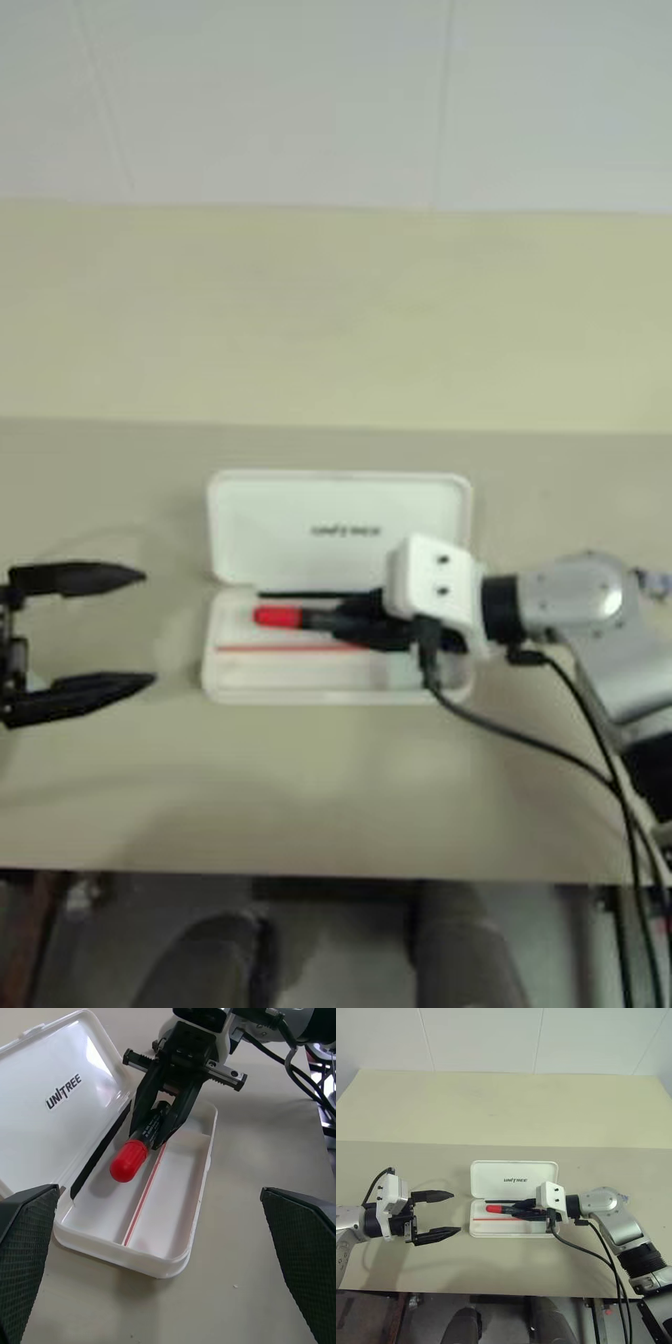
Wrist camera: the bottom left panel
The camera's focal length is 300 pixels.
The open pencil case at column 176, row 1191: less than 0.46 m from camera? yes
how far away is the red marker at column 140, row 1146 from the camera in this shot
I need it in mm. The red marker at column 140, row 1146 sits about 209 mm away.
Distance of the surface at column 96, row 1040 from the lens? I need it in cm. It's 27.2 cm away.
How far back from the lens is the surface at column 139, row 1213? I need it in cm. Maybe 20.0 cm.
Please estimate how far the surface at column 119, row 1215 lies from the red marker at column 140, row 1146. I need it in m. They're about 0.051 m apart.
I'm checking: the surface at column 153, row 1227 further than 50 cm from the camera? no
